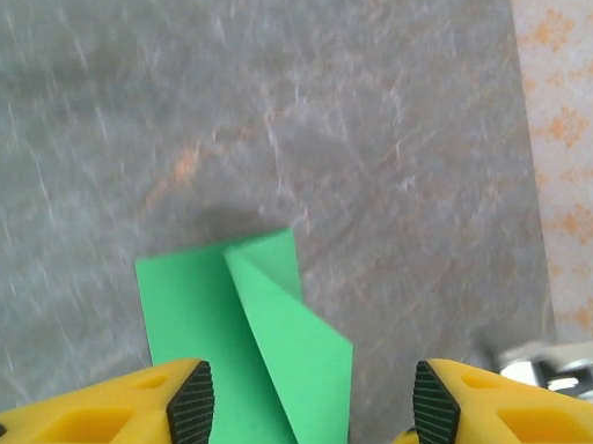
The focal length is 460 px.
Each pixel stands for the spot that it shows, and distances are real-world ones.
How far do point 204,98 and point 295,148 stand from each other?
0.221 ft

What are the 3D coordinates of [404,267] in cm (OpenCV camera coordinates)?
(8.5, 3.6, 35.6)

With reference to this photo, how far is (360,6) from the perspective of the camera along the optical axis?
1.110 feet

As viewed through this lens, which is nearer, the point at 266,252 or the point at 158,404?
the point at 158,404

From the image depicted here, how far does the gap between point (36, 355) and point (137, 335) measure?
0.039 meters

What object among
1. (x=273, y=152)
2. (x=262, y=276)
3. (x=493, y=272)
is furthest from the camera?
(x=493, y=272)

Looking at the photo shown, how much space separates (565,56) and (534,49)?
0.149 ft

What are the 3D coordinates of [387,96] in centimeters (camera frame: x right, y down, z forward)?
(7.2, -10.0, 35.6)

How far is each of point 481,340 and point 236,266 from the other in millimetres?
349

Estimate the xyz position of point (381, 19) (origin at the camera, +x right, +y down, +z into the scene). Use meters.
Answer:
(0.069, -0.164, 0.359)

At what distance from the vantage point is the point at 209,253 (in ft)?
0.737

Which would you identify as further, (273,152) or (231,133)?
(273,152)

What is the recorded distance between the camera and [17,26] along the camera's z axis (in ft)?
0.559

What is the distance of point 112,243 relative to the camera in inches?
7.53

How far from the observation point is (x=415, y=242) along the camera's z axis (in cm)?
36.9

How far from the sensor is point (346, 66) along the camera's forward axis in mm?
320

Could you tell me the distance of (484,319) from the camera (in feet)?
1.504

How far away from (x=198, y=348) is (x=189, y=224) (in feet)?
0.192

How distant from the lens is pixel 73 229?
0.591 ft

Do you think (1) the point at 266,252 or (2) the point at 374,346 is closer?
(1) the point at 266,252

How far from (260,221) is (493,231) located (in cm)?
34.1

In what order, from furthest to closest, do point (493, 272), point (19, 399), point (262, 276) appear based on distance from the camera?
1. point (493, 272)
2. point (262, 276)
3. point (19, 399)

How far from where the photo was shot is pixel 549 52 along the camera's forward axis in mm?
650
